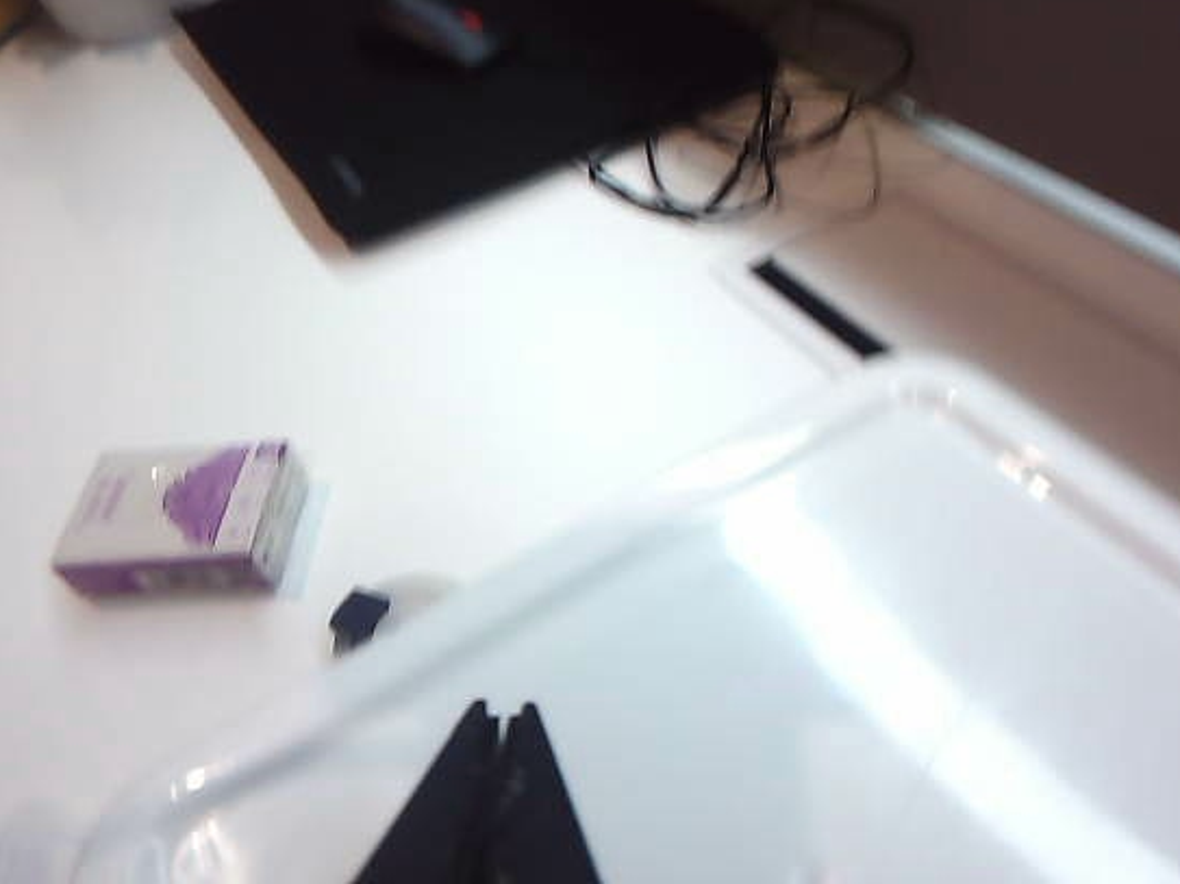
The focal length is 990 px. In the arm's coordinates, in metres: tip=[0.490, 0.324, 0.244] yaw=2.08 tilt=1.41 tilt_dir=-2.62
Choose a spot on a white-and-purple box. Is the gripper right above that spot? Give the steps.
White-and-purple box: pixel (168, 520)
Going straight down, the gripper lands: below the image
Error right in the image ≈ -0.163 m
Error up in the image ≈ 0.182 m
Image right, in the arm's axes = (cos(yaw), sin(yaw)) = (cos(2.08), sin(2.08)) = (-0.487, 0.873)
Image up, in the arm's axes = (-sin(yaw), cos(yaw)) = (-0.873, -0.487)
Move = error right × image right + error up × image up = -0.163 × (-0.487, 0.873) + 0.182 × (-0.873, -0.487) = (-0.080, -0.231) m
Goal = tip + move = (0.490, 0.324) + (-0.080, -0.231) = (0.410, 0.093) m
Length of the move = √((-0.080)² + (-0.231)²) = 0.244 m
Lined up (within 0.02 m)? 0.244 ≥ 0.02, so no
